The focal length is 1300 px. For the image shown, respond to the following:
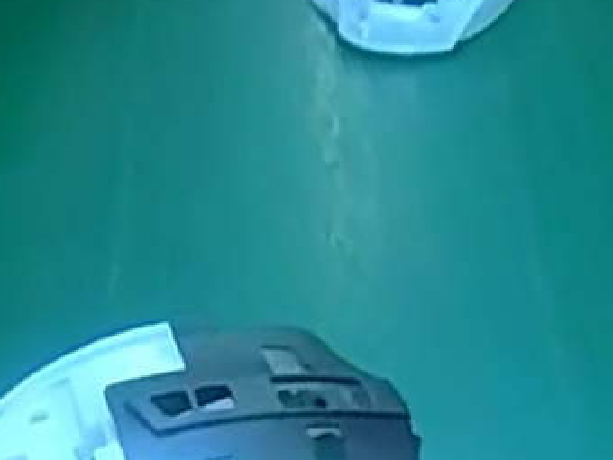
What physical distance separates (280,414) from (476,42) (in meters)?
0.17

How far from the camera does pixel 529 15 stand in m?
0.42

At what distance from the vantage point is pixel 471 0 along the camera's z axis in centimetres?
40.2

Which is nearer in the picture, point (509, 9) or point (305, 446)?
point (305, 446)

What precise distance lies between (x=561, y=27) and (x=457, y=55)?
37mm

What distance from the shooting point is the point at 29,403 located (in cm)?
27.5

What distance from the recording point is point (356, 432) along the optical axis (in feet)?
0.92

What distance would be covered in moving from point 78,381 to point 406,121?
0.589 feet

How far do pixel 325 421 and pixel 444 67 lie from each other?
0.16 meters

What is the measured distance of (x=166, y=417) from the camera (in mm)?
263

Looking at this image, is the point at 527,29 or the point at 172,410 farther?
the point at 527,29

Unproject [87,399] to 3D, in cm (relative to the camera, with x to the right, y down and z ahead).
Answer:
(-4.6, 3.6, 27.2)

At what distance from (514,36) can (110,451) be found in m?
0.21

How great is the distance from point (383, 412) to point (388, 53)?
0.16 metres

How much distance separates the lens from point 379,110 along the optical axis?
426mm

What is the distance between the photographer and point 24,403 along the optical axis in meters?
0.28

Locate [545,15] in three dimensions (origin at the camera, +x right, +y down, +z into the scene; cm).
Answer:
(7.6, -6.8, 41.8)

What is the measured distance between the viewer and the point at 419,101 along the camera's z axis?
417 mm

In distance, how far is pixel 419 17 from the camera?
40.1 cm

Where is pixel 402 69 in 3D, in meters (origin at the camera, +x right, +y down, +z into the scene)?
(0.031, -0.051, 0.414)
